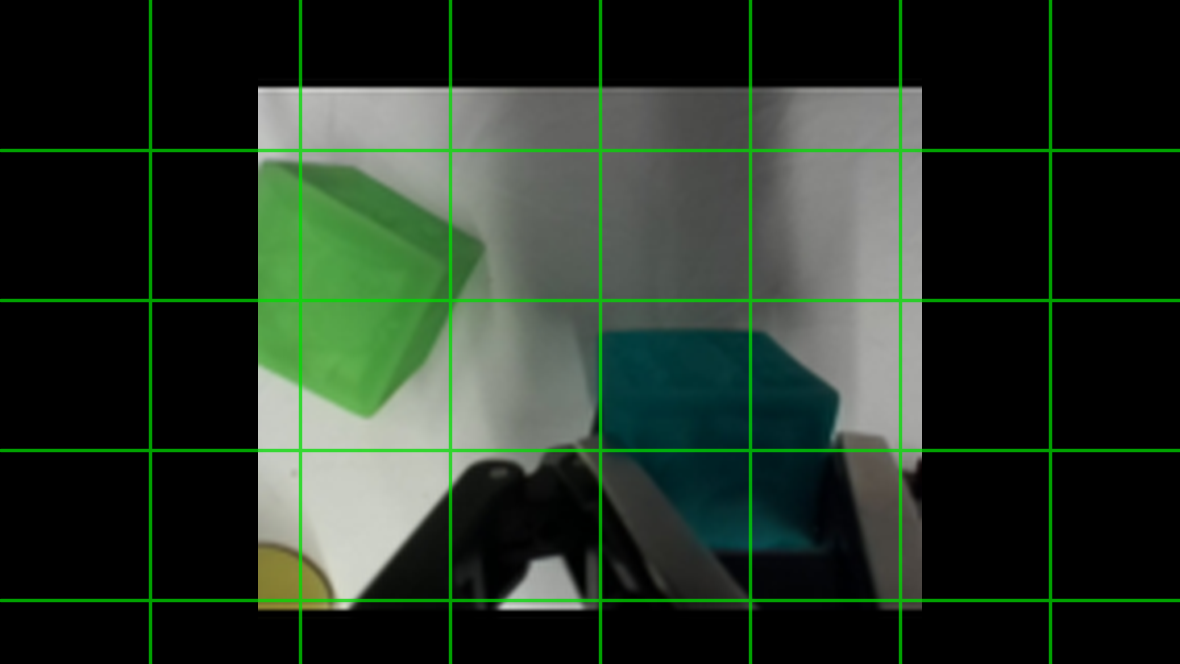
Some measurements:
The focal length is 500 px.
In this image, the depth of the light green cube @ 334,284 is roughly 14.1 cm.
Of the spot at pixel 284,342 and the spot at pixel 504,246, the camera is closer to the spot at pixel 284,342.
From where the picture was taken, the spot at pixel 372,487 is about 21.5 cm away.
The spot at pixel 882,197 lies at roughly 18.2 cm from the camera.
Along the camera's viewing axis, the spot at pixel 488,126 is 17.9 cm out.
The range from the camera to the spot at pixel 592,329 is 19.5 cm.
